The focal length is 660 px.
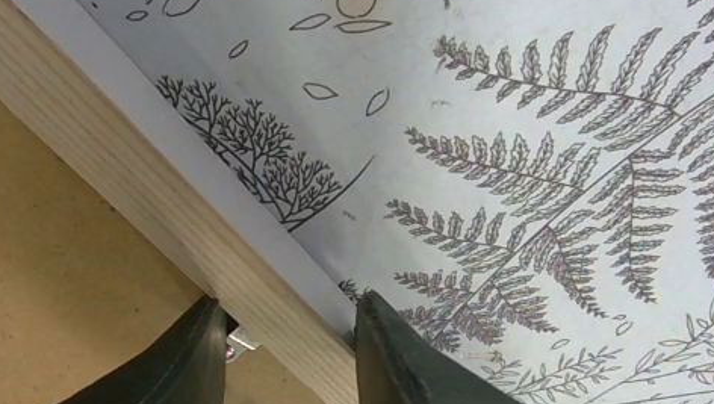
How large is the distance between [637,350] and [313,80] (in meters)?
0.119

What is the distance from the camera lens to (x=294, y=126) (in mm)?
138

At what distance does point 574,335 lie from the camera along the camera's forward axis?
0.179 metres

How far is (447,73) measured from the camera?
136 millimetres

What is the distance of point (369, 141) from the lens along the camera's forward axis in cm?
14.2

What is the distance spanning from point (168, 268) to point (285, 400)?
5.0 cm

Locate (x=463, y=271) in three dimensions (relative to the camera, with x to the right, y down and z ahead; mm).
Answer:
(26, 17, 163)

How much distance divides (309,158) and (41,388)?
8.8cm

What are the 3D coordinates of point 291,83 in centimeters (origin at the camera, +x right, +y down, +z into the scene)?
(-1.4, -2.4, 13.3)

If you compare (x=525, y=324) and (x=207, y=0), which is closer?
(x=207, y=0)

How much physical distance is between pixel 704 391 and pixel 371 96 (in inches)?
5.39

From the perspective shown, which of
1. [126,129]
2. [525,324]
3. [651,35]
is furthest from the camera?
[525,324]

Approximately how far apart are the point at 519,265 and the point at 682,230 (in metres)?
0.039

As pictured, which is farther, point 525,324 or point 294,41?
point 525,324

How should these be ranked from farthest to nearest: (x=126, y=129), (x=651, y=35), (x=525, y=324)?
(x=525, y=324)
(x=651, y=35)
(x=126, y=129)

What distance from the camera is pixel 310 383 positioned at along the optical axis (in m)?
0.151

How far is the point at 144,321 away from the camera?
14.7 cm

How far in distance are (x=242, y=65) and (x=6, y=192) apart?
0.178 ft

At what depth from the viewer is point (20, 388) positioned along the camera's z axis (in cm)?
15.2

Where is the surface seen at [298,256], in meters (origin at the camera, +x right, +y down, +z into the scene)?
(-0.014, 0.012, 0.148)

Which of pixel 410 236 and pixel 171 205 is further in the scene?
pixel 410 236

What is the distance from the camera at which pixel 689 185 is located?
0.518ft

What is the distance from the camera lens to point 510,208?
0.155 metres
